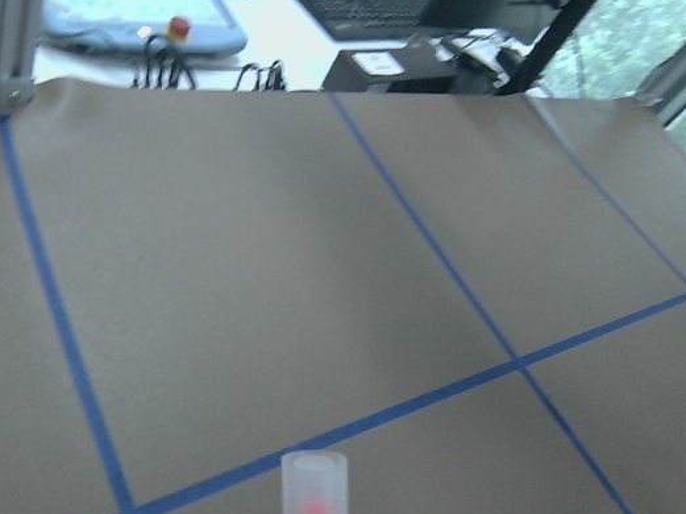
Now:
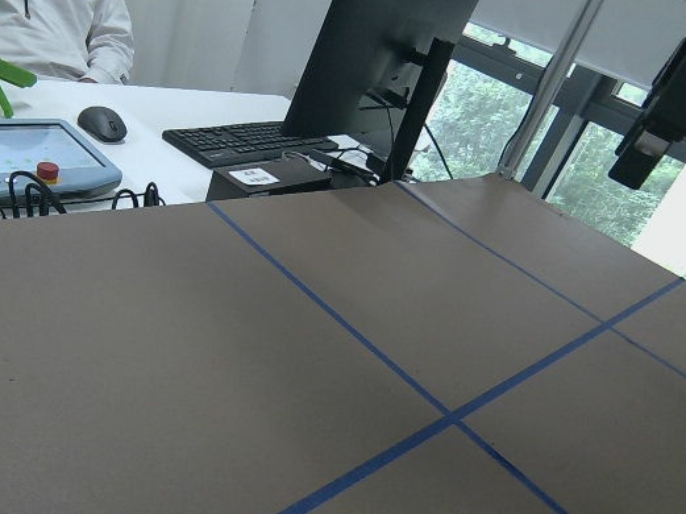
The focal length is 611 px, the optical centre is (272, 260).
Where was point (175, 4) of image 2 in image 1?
out of view
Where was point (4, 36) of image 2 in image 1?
out of view
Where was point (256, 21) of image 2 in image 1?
out of view
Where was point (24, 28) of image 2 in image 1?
out of view
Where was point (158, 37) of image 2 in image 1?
out of view
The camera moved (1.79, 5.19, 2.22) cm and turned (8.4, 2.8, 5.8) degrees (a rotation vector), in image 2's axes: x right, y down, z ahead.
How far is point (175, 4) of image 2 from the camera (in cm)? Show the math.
Same point in image 1: out of view, so can't triangulate
Depth ≈ 241.9 cm
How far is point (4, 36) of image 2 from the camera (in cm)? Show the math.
Same point in image 1: out of view, so can't triangulate
Depth ≈ 156.3 cm
